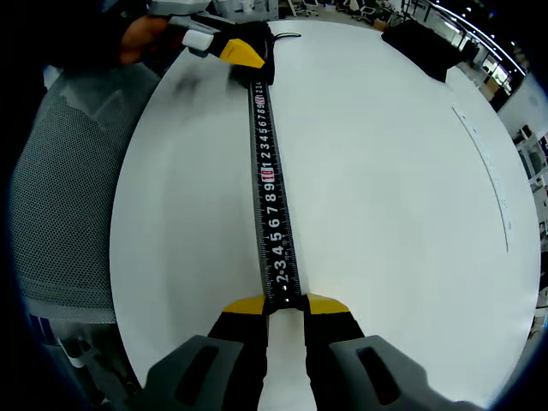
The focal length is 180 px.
the spot at (261, 225) or the spot at (328, 138) nearer to camera Answer: spot at (261, 225)
In terms of distance to the camera, which is greater: the spot at (189, 310) or the spot at (153, 181)? Answer: spot at (153, 181)
Find the depth of the spot at (399, 276). Give it in mm. Answer: 123
Using depth, how far is the spot at (153, 181) from the spot at (136, 135) (mm)? Answer: 114
Is the spot at (169, 166) more than 90 millimeters from where the picture was taken? Answer: yep
